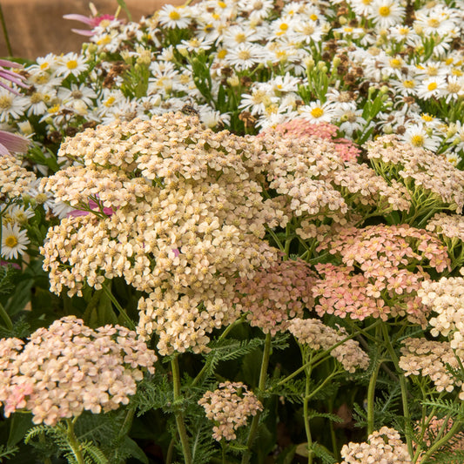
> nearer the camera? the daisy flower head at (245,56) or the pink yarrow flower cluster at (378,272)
The pink yarrow flower cluster
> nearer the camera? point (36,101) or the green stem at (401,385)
The green stem at (401,385)
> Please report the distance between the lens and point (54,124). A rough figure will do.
66 centimetres
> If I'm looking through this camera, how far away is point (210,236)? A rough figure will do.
44 centimetres
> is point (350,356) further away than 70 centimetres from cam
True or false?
False
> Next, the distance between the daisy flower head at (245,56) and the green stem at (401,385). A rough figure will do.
33 centimetres
